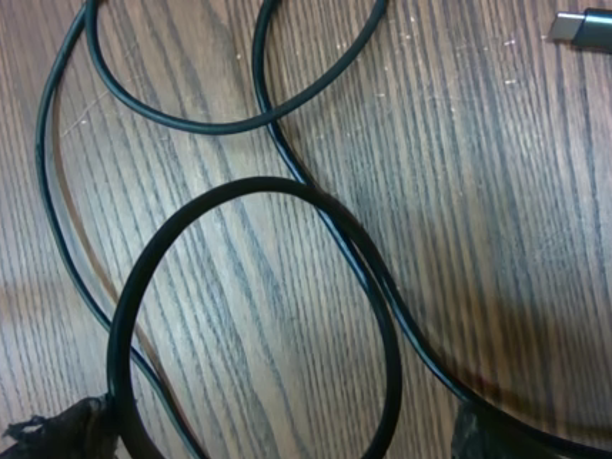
Relative to the gripper's current aim, how far over and up or down is the silver plug at <607, 27> (inches)? Reply in plain English. -> Approximately 3.7 inches right and 3.0 inches up.
